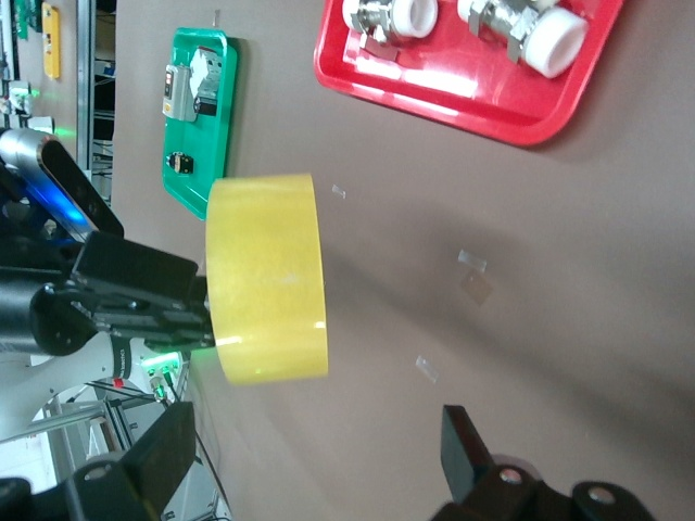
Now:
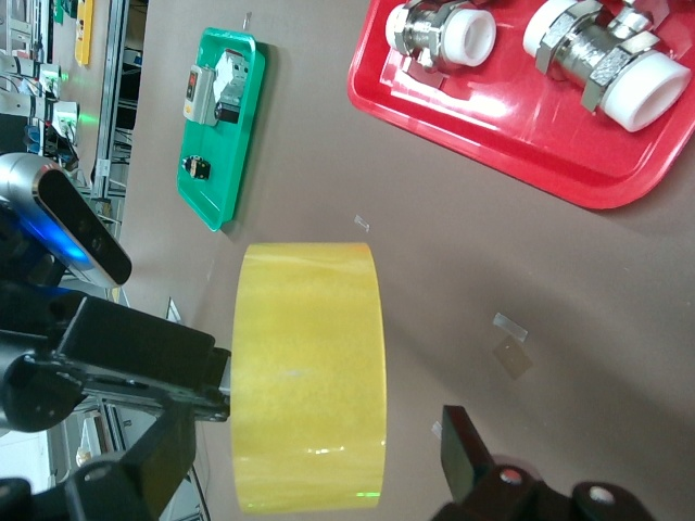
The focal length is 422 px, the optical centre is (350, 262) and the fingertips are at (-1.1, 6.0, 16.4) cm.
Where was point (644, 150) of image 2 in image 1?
[561, 92]
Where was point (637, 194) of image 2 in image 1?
[557, 128]
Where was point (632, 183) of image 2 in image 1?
[552, 120]
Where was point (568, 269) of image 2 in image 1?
[512, 203]
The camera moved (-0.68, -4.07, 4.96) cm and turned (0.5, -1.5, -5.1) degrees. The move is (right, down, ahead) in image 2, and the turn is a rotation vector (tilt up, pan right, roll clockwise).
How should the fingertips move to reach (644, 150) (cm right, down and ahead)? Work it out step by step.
Match in image 1: (561, 92)
Lens distortion: small
Without the rotation = (561, 92) rotated by (-0.5, 1.5, 5.1) degrees = (589, 114)
Disparity in x = 589 - 644 = -55 px
Pixels from centre = 589 - 350 = 239 px
Depth = (focal length * move right - pixels from centre * move ahead) / disparity = (422 * (-0.68) - 239 * 4.96) / (-55) = (-286.96 - 1185.44) / (-55) = -1472.4 / (-55) = 26.8 cm
Right of the camera: about 18.9 cm
Down from the camera: about -7.2 cm
Offset = (right, down, depth) - fingertips = (18.9, -7.2, 26.8) - (-1.1, 6.0, 16.4) = (20.0, -13.2, 10.4) cm
Would the fingertips close on that exact spot? no
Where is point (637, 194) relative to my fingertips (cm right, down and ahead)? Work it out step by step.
Match in image 1: (557, 128)
Lens distortion: small
Without the rotation = (557, 128) rotated by (-0.5, 1.5, 5.1) degrees = (581, 150)
Disparity in x = 581 - 637 = -56 px
Pixels from centre = 581 - 350 = 231 px
Depth = (focal length * move right - pixels from centre * move ahead) / disparity = (422 * (-0.68) - 231 * 4.96) / (-56) = (-286.96 - 1145.76) / (-56) = -1432.72 / (-56) = 25.6 cm
Right of the camera: about 17.7 cm
Down from the camera: about -4.2 cm
Offset = (right, down, depth) - fingertips = (17.7, -4.2, 25.6) - (-1.1, 6.0, 16.4) = (18.8, -10.2, 9.2) cm
Would the fingertips close on that exact spot? no
